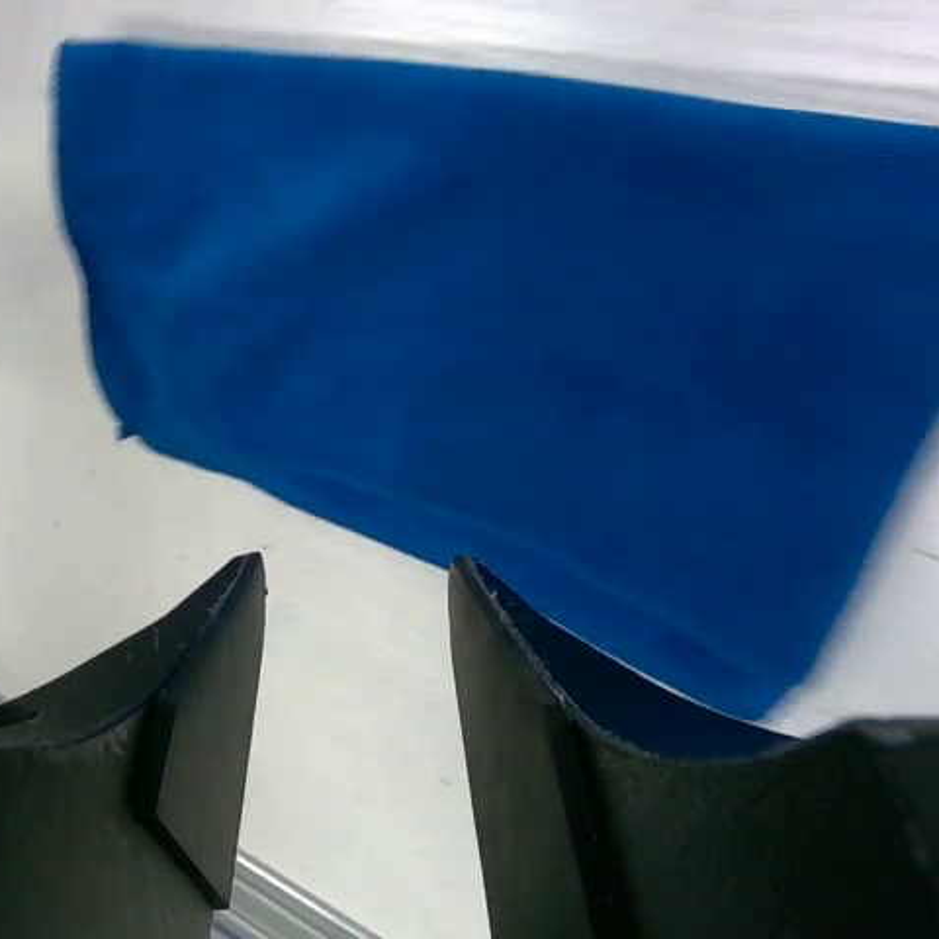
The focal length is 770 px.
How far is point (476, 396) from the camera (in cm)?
25.1
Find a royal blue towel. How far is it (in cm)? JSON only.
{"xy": [617, 343], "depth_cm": 22.3}
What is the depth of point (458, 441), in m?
0.26
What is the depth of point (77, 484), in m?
0.37
